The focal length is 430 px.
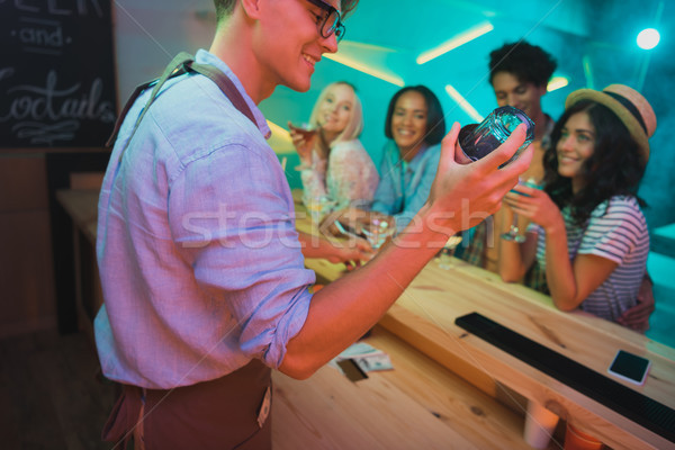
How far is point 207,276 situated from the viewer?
2.07 feet

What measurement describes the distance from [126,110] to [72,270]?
2.62 metres

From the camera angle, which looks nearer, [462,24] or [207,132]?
[207,132]

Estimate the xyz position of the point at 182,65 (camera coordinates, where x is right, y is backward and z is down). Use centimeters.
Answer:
(-30, -83, -31)

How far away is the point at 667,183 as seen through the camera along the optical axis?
1379 millimetres

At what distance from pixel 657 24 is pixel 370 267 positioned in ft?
4.42

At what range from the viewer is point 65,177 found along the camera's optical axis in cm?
292

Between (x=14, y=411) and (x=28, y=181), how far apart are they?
4.76 ft

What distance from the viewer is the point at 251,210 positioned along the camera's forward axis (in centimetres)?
61

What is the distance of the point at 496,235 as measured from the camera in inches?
82.0

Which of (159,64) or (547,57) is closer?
(547,57)

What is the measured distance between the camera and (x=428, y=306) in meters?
1.40

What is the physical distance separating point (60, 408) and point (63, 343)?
2.52 ft

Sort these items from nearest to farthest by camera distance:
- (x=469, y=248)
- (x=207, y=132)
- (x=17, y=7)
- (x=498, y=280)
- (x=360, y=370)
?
(x=207, y=132)
(x=360, y=370)
(x=498, y=280)
(x=469, y=248)
(x=17, y=7)

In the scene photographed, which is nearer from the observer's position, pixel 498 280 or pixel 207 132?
pixel 207 132

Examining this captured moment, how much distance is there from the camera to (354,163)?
2.54 metres

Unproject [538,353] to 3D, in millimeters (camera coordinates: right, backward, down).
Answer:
(530, -1142, 340)

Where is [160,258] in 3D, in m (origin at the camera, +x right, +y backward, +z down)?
(-0.30, -0.73, 0.06)

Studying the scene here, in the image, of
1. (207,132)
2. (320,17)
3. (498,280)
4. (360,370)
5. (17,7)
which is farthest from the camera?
(17,7)

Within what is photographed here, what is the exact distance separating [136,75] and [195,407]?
276cm

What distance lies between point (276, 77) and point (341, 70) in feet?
5.61

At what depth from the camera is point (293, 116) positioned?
2.72 metres

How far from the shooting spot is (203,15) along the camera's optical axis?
117 inches
